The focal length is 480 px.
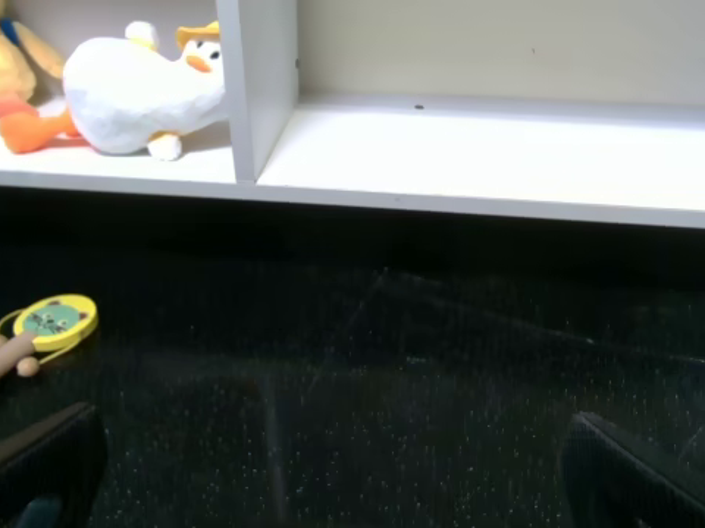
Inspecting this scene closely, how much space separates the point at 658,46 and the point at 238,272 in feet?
1.309

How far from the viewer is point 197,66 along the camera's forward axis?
0.305m

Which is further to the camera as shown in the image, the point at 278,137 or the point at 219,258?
the point at 219,258

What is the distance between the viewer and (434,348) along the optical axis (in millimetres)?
319

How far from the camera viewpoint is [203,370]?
0.974 feet

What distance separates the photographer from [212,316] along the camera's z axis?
336 mm

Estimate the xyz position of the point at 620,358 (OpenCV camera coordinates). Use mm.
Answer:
(174, 62, 317)

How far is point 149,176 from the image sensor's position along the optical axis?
31.3 cm

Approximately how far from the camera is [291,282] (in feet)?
1.212

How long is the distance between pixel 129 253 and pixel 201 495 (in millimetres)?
232

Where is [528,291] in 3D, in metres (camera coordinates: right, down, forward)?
(0.133, 0.021, 0.370)

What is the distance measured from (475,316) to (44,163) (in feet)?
1.051

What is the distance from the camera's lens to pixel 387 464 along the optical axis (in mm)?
251

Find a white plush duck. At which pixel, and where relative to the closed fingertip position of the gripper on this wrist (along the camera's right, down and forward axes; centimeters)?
[138,94], offset (-13.3, -14.0, 20.4)

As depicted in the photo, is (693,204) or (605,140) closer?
(693,204)

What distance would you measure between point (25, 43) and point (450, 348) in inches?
16.65

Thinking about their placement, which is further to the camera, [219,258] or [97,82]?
[219,258]

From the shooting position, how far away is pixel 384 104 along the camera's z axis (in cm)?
42.9
